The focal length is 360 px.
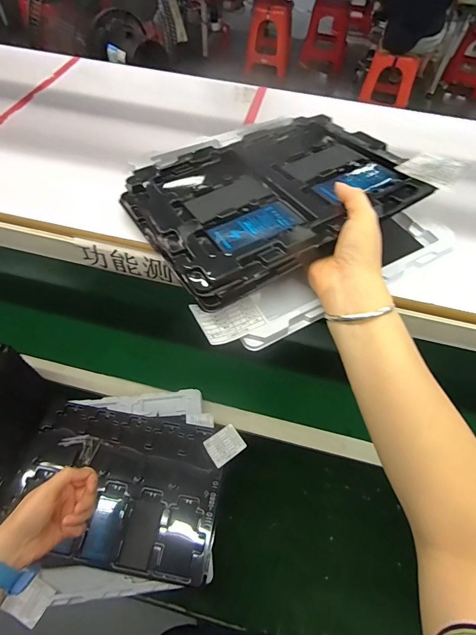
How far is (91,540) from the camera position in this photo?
21.59 inches

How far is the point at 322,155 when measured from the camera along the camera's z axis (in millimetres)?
412

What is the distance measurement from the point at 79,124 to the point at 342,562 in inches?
34.03

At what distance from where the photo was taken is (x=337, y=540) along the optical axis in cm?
61.4

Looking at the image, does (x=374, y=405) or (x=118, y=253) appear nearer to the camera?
(x=374, y=405)

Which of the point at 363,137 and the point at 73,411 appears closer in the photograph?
the point at 363,137

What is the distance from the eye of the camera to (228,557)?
60.6cm

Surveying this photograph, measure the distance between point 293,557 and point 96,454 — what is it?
38.1cm

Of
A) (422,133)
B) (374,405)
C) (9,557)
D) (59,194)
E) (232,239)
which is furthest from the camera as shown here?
(59,194)

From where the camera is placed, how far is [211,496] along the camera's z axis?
57.6 centimetres

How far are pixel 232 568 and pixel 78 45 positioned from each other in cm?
133.9

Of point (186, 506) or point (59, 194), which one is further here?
point (59, 194)

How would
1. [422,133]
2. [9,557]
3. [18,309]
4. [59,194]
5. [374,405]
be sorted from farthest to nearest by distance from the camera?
[18,309], [59,194], [422,133], [9,557], [374,405]

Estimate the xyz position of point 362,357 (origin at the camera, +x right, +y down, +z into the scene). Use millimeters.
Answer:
(103, 33, 294)

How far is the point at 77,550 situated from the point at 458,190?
752 millimetres

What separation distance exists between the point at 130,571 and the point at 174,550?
6.8 centimetres

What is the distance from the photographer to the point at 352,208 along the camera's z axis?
0.321 meters

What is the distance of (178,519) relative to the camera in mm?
561

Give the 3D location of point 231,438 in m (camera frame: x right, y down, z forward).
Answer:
(-0.012, 0.210, 0.621)

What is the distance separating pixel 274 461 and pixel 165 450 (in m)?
0.206

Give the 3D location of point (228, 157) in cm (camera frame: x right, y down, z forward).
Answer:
(-1.1, -19.0, 42.7)

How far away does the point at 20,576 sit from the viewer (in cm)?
38.1

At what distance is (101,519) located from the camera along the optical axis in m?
0.564
